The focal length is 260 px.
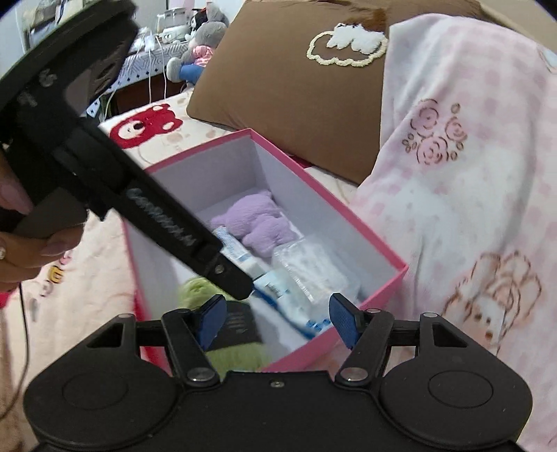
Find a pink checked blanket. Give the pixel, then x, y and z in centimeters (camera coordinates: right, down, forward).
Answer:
(469, 173), at (15.4, -5.4, 16.1)

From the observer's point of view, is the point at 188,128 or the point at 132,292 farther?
the point at 188,128

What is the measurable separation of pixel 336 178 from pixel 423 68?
20.8 centimetres

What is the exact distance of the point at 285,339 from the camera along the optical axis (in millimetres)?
227

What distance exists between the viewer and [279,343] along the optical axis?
0.225 meters

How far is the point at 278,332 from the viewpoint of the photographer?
0.760 ft

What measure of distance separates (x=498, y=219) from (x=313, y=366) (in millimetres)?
200

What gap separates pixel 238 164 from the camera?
12.55 inches

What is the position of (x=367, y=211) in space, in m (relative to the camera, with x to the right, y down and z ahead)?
(0.085, -0.028, 0.236)

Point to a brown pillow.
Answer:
(278,87)

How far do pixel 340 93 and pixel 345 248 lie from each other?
20.5 cm

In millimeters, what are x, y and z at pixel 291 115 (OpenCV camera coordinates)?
(21, -188, 354)

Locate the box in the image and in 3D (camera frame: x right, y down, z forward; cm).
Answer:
(348, 216), at (5.9, -2.1, 21.1)

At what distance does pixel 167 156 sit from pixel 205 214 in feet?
0.679

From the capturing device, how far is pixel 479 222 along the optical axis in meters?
0.157

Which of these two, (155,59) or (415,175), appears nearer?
(415,175)

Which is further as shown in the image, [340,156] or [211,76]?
[211,76]

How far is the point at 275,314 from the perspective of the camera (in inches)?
9.61

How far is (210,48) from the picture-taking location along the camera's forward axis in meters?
0.777

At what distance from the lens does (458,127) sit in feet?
0.529
